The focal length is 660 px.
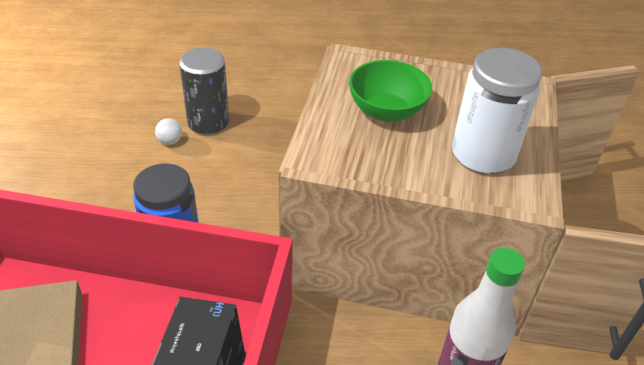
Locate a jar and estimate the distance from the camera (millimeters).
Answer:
(496, 109), 641 millimeters

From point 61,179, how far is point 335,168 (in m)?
0.459

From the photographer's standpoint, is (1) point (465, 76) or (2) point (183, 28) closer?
(1) point (465, 76)

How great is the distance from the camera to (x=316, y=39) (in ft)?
4.046

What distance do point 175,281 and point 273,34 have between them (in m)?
0.596

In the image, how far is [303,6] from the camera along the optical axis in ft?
4.318

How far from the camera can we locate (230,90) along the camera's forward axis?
111.0 centimetres

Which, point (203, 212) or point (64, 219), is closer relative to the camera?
point (64, 219)

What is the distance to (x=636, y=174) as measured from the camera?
100.2 cm

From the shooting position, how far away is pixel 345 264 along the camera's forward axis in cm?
76.7

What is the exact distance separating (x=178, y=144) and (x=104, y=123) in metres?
0.132

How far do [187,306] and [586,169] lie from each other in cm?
63.0

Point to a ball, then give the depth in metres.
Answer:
(168, 131), 0.979 metres

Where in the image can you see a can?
(205,90)

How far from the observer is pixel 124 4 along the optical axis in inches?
50.98

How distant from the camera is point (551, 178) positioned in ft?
2.314

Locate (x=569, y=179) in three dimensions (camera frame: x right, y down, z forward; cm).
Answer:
(37.3, -0.4, 98.8)

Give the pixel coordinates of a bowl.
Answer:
(389,90)

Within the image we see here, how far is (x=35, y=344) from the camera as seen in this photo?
2.361 feet

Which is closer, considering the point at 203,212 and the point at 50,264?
the point at 50,264

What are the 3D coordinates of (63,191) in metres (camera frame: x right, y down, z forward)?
(-0.366, 0.012, 0.929)
